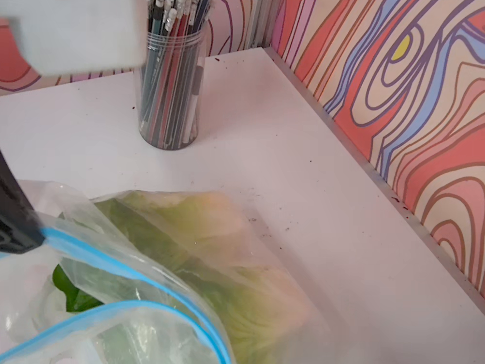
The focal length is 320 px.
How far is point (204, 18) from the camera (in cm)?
33.4
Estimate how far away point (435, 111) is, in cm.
41.4
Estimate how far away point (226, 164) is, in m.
0.449
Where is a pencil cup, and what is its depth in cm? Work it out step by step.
Location: (168, 82)
Opposite edges: (166, 149), (170, 37)
Size in pixels = sqrt((170 - 166)**2 + (149 - 37)**2) = 112 px
Physical size ~ 14.0 cm
Depth = focal length * physical size / size in pixels = 320 * 14.0 / 112 = 40.0 cm
